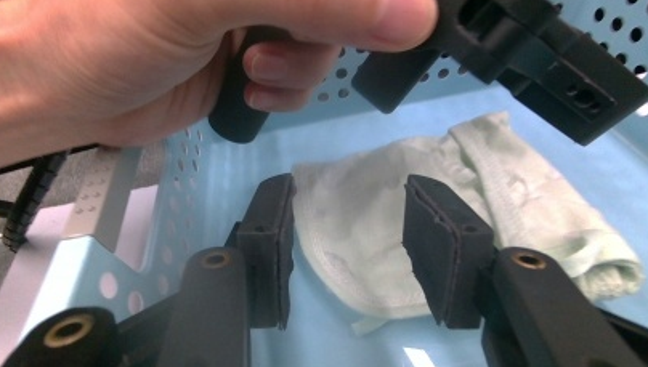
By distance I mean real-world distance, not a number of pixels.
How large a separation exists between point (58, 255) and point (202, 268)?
6.1 centimetres

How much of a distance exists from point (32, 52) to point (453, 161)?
6.85 inches

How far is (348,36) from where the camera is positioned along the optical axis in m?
0.07

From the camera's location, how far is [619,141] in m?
0.22

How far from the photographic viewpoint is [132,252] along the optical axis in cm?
21.0

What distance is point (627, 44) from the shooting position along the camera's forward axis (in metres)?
0.21

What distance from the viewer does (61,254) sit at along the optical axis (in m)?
0.11

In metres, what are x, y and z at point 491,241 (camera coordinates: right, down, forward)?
(0.042, 0.015, 0.089)

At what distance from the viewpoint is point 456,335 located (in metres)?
0.15

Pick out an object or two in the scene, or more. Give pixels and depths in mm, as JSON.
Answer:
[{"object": "pale green cloth", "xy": [371, 217], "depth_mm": 173}]

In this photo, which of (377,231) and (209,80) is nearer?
(209,80)

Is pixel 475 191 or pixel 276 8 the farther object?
pixel 475 191

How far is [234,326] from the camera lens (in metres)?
0.06

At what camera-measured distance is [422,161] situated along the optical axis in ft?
0.62

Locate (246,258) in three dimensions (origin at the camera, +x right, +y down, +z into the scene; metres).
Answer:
(-0.019, 0.019, 0.086)

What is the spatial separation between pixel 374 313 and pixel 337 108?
157 millimetres

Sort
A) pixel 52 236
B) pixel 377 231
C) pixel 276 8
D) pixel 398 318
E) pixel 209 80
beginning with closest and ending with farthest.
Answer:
pixel 276 8 → pixel 209 80 → pixel 398 318 → pixel 377 231 → pixel 52 236

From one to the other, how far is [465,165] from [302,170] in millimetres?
87
